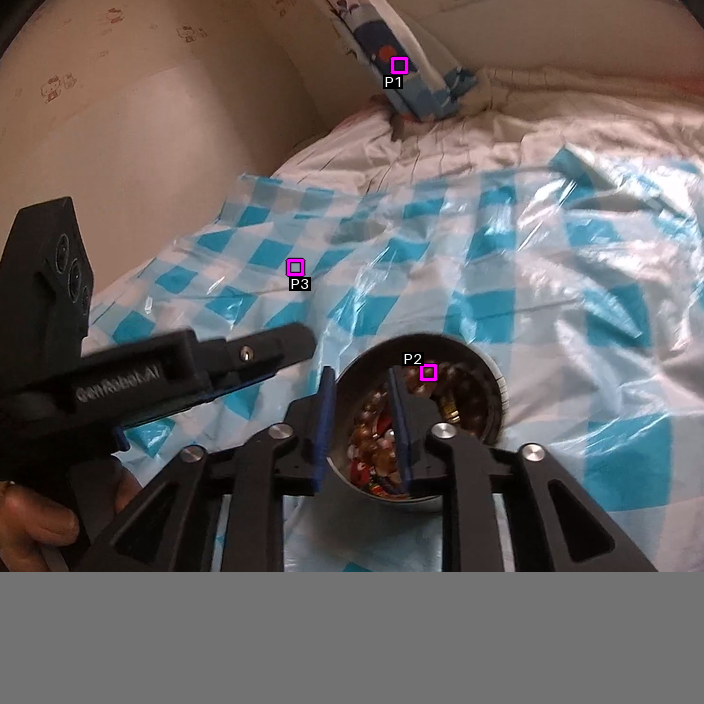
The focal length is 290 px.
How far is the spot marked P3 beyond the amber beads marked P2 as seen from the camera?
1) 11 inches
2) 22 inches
1
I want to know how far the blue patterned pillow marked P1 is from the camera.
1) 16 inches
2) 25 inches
2
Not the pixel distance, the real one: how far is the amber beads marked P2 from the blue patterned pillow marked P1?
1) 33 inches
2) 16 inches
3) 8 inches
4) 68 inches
1
